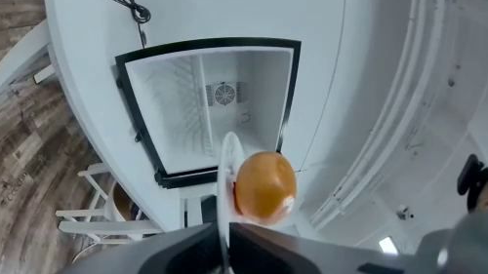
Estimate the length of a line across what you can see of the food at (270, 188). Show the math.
Real span ≈ 6.3 cm
Endpoints: (235, 188), (296, 188)
Span in the image = 296 − 235 = 61 px
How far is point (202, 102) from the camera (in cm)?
58.0
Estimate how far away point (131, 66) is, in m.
0.273
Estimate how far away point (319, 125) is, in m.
1.420
